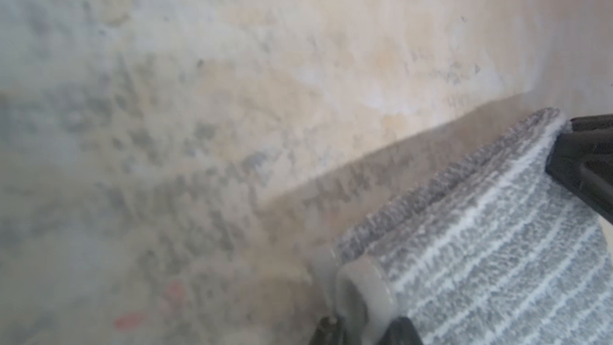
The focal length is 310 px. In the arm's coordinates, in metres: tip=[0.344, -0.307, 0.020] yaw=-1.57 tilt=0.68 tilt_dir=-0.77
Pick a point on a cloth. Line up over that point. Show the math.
Cloth: at (483, 257)
Going straight down, the gripper lands at: (353, 319)
Gap right in the picture ≈ 0.048 m
Gap up in the picture ≈ 0.013 m
Picture right, in the arm's axes = (cos(yaw), sin(yaw)) = (cos(-1.57), sin(-1.57)) = (0.001, -1.000)
Picture up, in the arm's axes = (-sin(yaw), cos(yaw)) = (1.000, 0.001)
Move = gap right · picture right + gap up · picture up = 0.048 · (0.001, -1.000) + 0.013 · (1.000, 0.001) = (0.013, -0.048) m
Target = tip + move = (0.344, -0.307) + (0.013, -0.048) = (0.357, -0.355) m
Distance to move = √(0.013² + (-0.048)²) = 0.050 m
Lined up before moving (within 0.02 m)? 0.050 ≥ 0.02, so no
